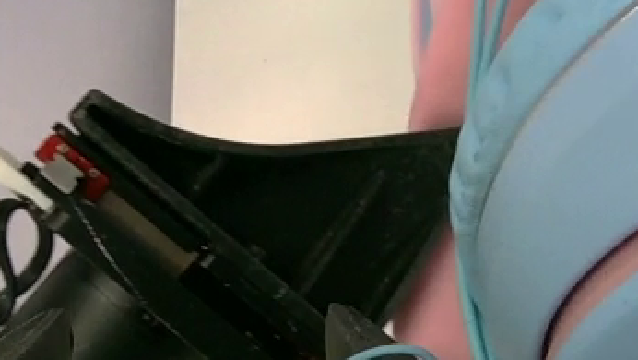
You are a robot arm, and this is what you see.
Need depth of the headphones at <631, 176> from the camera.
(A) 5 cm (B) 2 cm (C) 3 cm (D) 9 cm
(D) 9 cm
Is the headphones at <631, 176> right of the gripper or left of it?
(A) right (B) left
(A) right
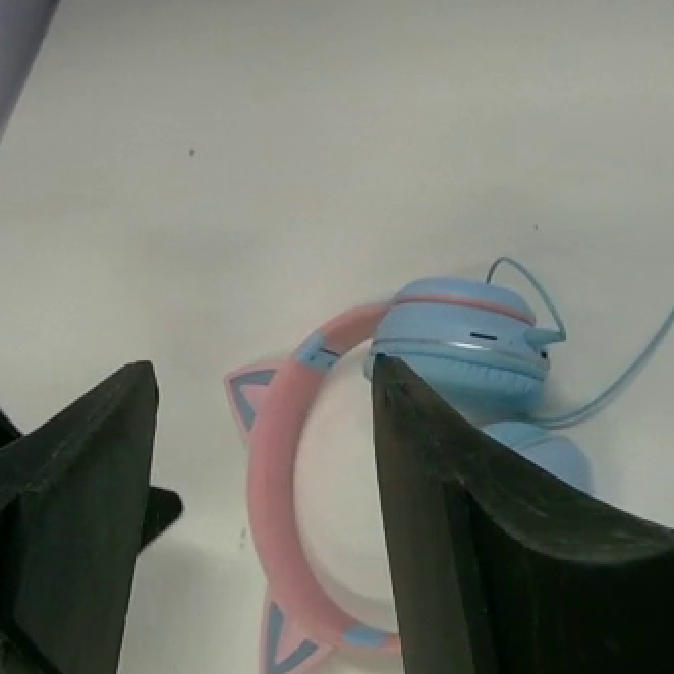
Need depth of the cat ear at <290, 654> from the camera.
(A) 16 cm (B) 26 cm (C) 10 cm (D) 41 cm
(D) 41 cm
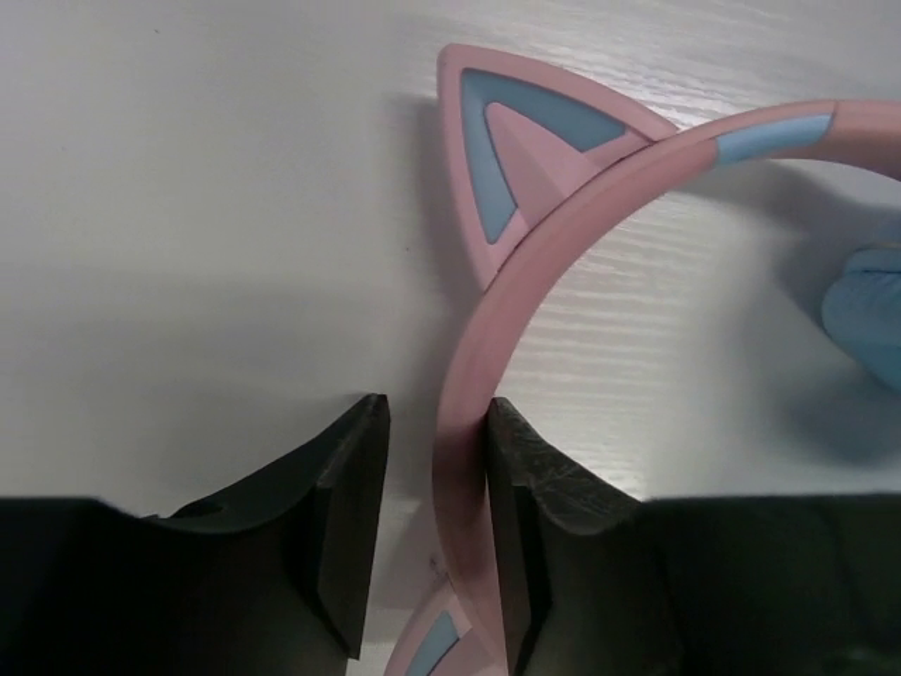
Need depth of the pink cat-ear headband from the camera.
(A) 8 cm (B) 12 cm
(B) 12 cm
